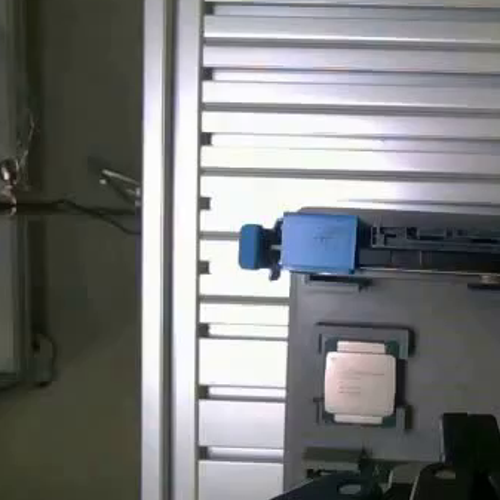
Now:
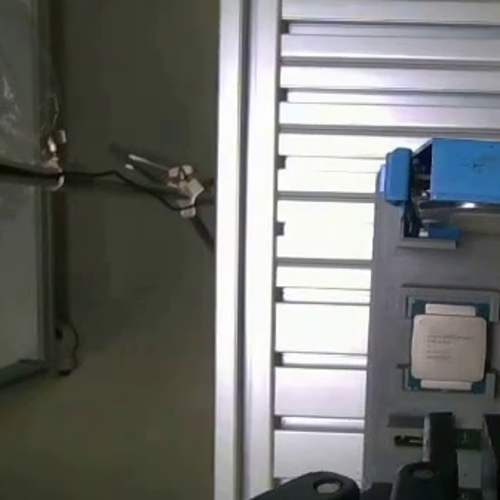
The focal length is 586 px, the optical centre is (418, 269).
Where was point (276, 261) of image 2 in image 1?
[200, 299]
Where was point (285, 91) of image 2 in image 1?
[207, 135]
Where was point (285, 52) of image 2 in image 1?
[207, 98]
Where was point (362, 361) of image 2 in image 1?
[282, 394]
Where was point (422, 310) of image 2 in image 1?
[334, 348]
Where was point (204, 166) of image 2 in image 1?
hidden
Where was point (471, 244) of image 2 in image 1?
[380, 283]
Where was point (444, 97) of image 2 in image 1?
[356, 140]
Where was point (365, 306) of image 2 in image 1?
[284, 341]
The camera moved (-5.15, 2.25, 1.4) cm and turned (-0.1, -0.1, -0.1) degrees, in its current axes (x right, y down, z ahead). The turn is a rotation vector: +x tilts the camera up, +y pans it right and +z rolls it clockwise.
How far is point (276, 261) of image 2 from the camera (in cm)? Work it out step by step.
Same point in image 1: (200, 299)
Lens distortion: small
With the camera's turn undone = (200, 299) rotated by (0.1, 0.1, 0.1) degrees = (201, 298)
Parallax in x = 201 - 276 = -75 px
Pixels from centre = 201 - 418 = -217 px
Depth = (focal length · move right - pixels from centre · move ahead) / parallax = (586 · (-5.15) - (-217) · 1.4) / (-75) = (-3017.9 - (-303.8)) / (-75) = -2714.1 / (-75) = 36.2 cm
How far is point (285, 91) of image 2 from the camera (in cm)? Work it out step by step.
Same point in image 1: (207, 135)
Lens distortion: small
With the camera's turn undone = (207, 135) rotated by (0.1, 0.1, 0.1) degrees = (208, 134)
Parallax in x = 208 - 285 = -77 px
Pixels from centre = 208 - 418 = -210 px
Depth = (focal length · move right - pixels from centre · move ahead) / parallax = (586 · (-5.15) - (-210) · 1.4) / (-77) = (-3017.9 - (-294)) / (-77) = -2723.9 / (-77) = 35.4 cm
